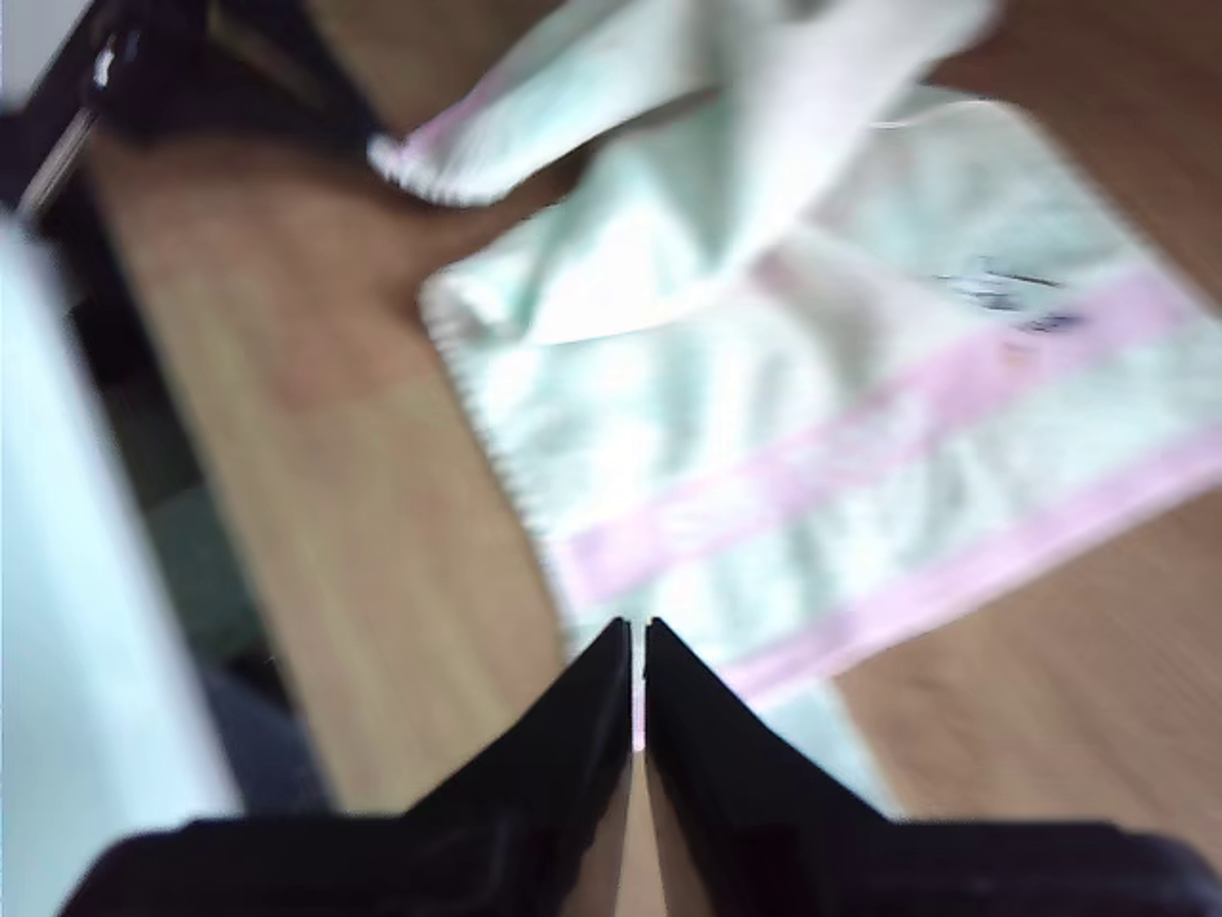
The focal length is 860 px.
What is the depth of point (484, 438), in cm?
27.1
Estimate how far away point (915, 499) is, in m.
0.244
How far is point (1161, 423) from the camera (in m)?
0.248
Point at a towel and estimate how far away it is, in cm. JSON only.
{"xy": [833, 362], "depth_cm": 26.6}
